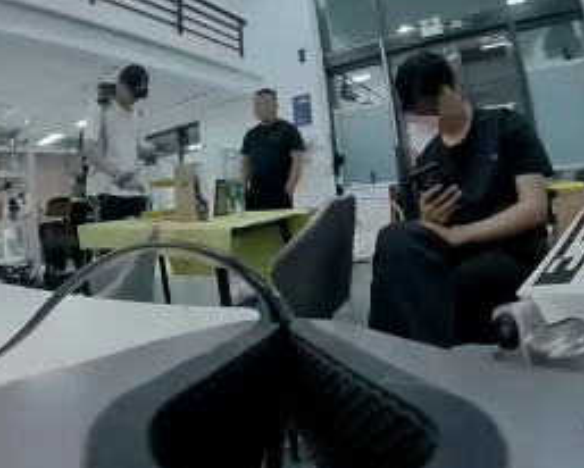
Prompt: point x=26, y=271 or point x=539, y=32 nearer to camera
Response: point x=26, y=271

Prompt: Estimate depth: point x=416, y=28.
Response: roughly 377 cm

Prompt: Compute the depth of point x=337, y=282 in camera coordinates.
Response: roughly 111 cm

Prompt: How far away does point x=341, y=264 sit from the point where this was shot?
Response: roughly 112 cm

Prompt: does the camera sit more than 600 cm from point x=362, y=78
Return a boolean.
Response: false

